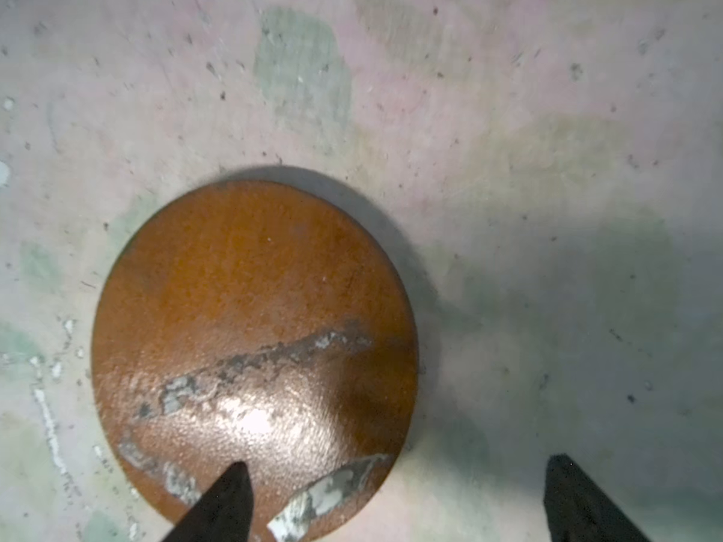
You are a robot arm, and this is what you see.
### Where does the brown disc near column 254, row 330 sit, left or right, with respect to the gripper?
left

### If I'm looking through this camera, how far away is the brown disc?
around 13.0 centimeters

